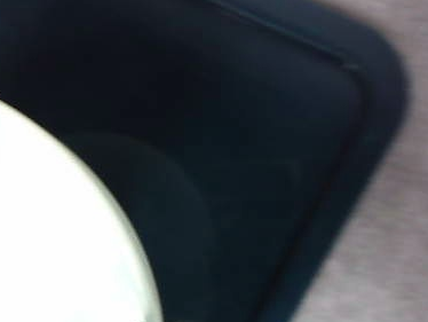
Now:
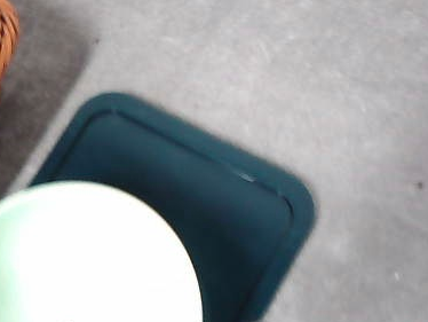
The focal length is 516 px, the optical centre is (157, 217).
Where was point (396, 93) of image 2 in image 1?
out of view
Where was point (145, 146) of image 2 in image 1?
out of view
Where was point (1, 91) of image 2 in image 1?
out of view
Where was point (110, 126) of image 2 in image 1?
out of view
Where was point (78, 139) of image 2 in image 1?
out of view
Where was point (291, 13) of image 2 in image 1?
out of view
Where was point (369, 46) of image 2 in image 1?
out of view
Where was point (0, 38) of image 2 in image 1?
out of view
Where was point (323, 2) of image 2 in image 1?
out of view
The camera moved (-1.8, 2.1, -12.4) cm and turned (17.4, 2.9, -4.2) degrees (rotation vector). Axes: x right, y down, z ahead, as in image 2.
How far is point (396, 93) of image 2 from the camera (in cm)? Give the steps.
Same point in image 1: out of view, so can't triangulate
Depth ≈ 31.0 cm
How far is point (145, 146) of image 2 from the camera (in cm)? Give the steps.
Same point in image 1: out of view, so can't triangulate
Depth ≈ 31.9 cm
